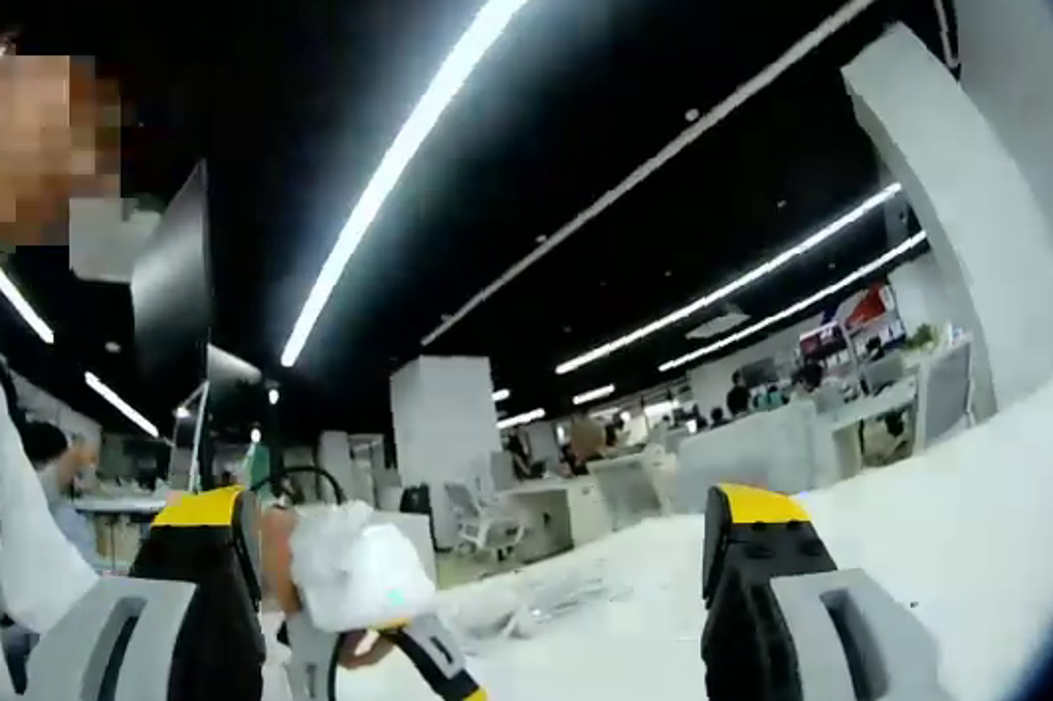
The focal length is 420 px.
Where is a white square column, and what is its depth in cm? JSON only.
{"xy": [440, 395], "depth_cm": 449.0}
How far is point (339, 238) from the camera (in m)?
2.85
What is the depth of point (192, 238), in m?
0.70
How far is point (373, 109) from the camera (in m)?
1.95
